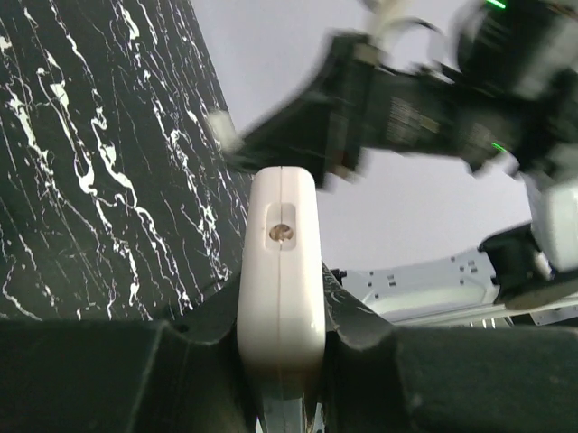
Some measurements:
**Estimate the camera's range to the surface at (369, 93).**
Approx. 22.5 centimetres

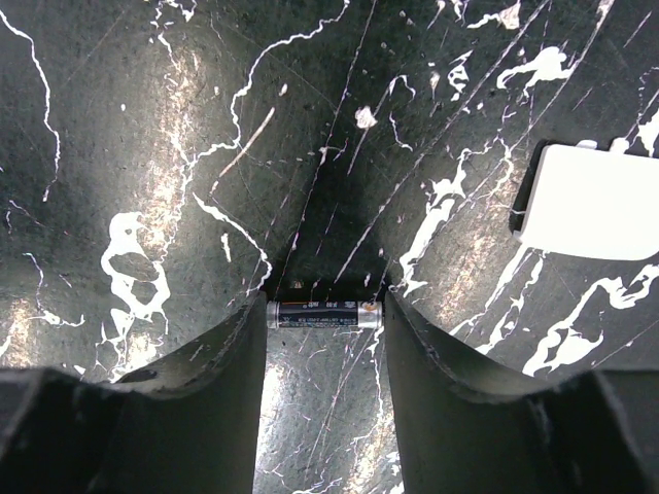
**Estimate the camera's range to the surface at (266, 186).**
Approx. 13.5 centimetres

